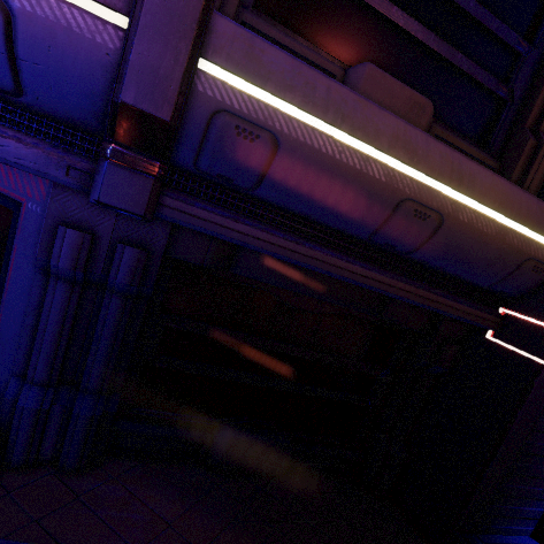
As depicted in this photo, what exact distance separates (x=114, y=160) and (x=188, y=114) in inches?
26.2

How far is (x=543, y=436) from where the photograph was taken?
485cm

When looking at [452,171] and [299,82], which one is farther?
[452,171]

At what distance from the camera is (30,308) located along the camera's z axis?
3.74 m

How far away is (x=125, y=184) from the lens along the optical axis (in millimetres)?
2978

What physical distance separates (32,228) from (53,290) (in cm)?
68

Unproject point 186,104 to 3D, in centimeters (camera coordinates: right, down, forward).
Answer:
(-65, -126, 295)

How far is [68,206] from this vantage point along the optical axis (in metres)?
3.52

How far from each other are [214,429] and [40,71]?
4.21 metres

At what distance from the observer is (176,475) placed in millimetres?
4398

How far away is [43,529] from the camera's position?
318 cm

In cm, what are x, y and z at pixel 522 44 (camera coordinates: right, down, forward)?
(321, -288, 500)

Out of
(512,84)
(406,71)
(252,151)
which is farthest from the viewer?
(512,84)

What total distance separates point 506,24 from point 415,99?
1.84m

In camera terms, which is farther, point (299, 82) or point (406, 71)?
point (406, 71)

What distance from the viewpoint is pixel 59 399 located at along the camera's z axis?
12.7ft

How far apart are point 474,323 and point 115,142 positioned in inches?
181

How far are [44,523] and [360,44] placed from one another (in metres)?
5.97

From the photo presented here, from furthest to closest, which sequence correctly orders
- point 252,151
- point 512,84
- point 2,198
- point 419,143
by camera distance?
point 512,84 → point 2,198 → point 419,143 → point 252,151

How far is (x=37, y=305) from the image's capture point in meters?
3.75

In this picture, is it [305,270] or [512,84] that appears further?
[512,84]

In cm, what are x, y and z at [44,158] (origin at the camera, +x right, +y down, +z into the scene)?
(-180, -88, 303)

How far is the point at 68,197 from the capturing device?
3.50 metres
